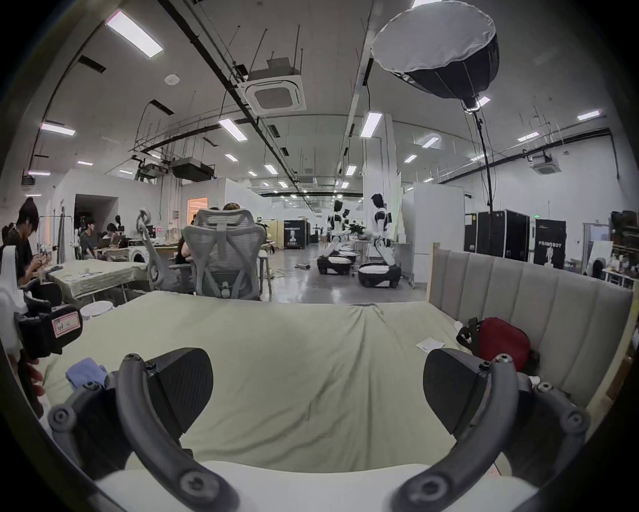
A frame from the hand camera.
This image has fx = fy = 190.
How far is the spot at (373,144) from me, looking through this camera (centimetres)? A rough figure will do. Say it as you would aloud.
Five hundred forty-three centimetres.
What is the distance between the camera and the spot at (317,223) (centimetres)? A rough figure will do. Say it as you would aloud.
Seven hundred forty-six centimetres.
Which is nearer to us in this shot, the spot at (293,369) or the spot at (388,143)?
The spot at (293,369).
